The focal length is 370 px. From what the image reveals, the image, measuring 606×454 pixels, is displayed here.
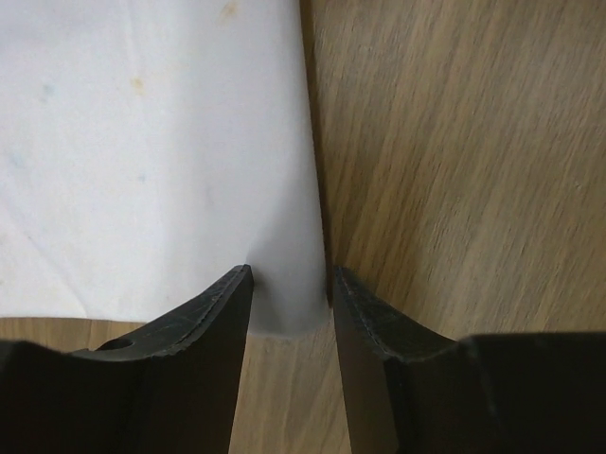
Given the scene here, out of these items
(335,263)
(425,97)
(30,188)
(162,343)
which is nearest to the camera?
(162,343)

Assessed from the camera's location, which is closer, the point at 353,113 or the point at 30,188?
the point at 353,113

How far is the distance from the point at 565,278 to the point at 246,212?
0.12 m

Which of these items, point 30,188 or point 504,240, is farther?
point 30,188

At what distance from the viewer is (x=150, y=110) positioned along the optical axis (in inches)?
5.93

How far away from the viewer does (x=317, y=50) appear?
0.463 feet

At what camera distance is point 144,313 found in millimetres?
183

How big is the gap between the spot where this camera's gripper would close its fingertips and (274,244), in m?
0.01

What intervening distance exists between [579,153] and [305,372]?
141mm

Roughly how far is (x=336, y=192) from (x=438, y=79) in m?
0.06

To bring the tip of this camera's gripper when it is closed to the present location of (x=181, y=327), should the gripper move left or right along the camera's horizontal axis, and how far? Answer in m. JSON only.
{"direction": "left", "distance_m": 0.023}

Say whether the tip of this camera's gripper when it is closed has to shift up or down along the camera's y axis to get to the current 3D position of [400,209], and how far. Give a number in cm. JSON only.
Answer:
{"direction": "up", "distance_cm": 2.5}

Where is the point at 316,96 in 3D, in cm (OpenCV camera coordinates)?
(0.4, -5.4, 14.5)

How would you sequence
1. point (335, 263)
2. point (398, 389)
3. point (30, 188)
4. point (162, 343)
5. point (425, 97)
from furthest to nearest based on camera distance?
point (30, 188) > point (335, 263) > point (425, 97) > point (162, 343) > point (398, 389)

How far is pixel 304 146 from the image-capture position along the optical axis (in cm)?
14.3

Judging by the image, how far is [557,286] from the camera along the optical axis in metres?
0.14

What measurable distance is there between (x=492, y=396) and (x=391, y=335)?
0.05m

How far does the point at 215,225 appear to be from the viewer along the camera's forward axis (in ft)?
0.52

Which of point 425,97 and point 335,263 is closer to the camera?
point 425,97

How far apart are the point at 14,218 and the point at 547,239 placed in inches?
9.63

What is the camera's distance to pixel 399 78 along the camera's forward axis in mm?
136

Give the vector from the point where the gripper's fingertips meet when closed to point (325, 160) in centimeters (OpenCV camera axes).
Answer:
(1.4, -4.5, 0.0)

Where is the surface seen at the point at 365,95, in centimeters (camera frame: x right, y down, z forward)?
(2.3, -5.2, 14.0)

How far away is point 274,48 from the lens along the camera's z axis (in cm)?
13.3

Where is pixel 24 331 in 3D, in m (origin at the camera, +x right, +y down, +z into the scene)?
(-0.170, 0.060, 0.222)

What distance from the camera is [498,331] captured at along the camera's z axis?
146 millimetres

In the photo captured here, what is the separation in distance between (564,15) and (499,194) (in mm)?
60
